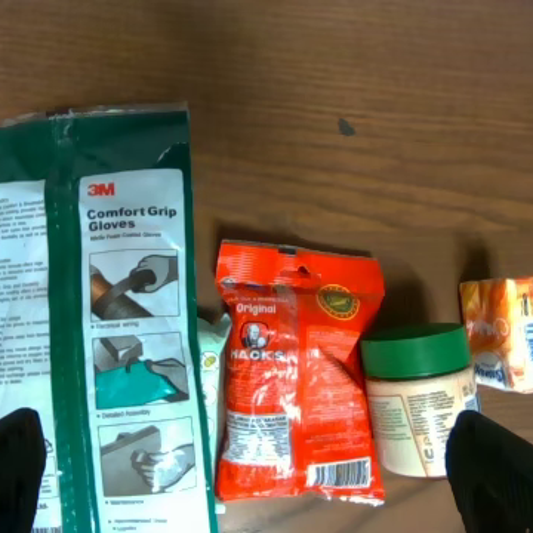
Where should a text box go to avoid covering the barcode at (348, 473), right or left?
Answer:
left
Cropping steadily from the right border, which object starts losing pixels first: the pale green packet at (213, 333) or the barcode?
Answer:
the barcode
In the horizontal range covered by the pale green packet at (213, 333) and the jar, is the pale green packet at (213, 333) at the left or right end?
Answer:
left
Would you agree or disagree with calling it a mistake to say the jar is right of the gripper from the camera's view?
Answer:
disagree
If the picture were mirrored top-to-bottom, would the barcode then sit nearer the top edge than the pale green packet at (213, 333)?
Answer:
yes
